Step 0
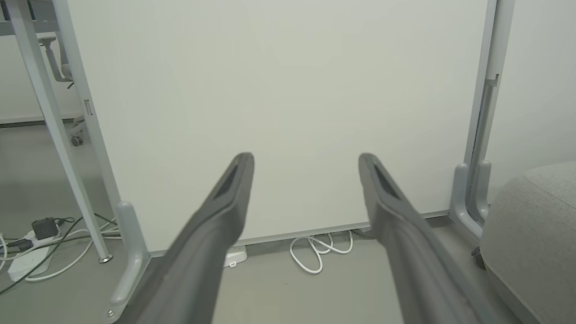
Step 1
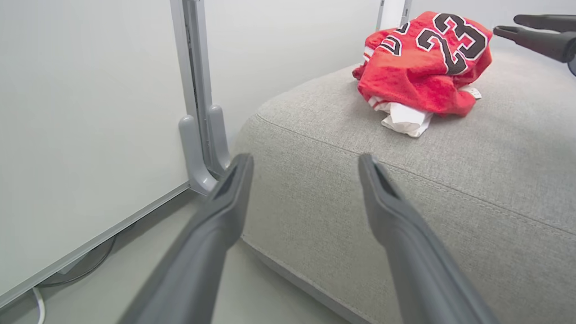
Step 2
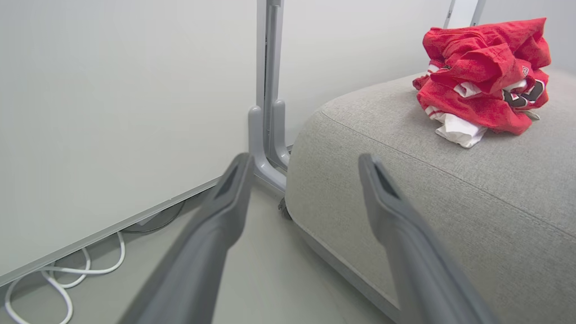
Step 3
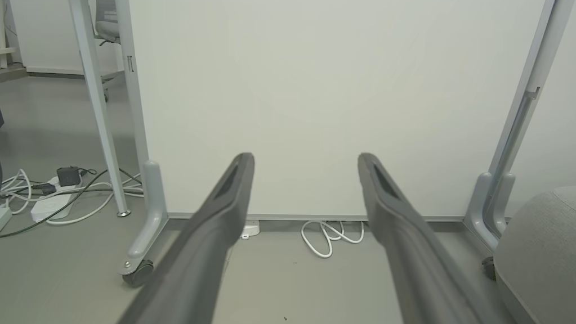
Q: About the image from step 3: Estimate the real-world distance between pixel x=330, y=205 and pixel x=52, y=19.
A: 3.384 metres
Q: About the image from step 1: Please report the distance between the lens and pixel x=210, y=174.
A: 0.743 metres
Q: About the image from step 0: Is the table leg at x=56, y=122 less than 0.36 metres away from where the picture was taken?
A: no
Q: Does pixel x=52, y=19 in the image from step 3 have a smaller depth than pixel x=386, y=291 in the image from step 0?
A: no
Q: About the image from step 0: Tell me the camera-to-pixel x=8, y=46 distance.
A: 2.562 metres
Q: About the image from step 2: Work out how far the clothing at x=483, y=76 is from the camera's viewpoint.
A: 0.296 metres
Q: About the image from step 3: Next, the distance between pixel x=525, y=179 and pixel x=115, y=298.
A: 1.166 metres
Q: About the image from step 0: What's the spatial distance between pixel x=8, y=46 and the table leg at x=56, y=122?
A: 2.797 metres
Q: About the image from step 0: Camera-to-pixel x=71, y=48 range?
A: 0.601 metres
